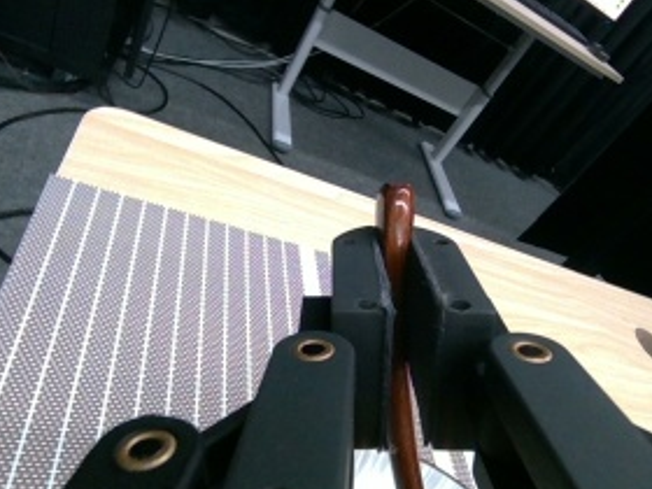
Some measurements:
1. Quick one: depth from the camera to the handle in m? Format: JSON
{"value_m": 0.10}
